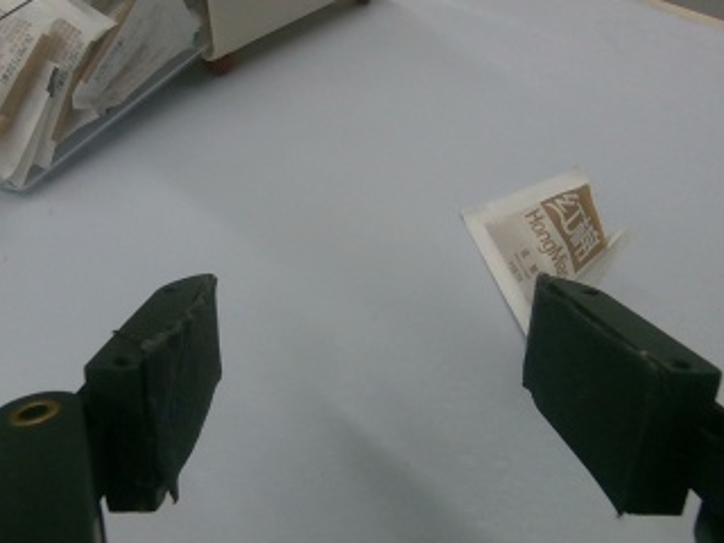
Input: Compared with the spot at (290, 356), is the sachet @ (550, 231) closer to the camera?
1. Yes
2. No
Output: 2.
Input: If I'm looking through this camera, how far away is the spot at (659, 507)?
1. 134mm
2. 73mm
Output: 2.
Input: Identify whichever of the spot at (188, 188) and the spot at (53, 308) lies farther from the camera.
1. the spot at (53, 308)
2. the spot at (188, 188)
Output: 2.
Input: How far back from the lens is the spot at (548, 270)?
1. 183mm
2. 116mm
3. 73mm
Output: 1.
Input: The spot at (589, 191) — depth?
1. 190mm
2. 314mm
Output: 1.
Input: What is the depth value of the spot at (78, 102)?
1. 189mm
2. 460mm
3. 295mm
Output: 1.
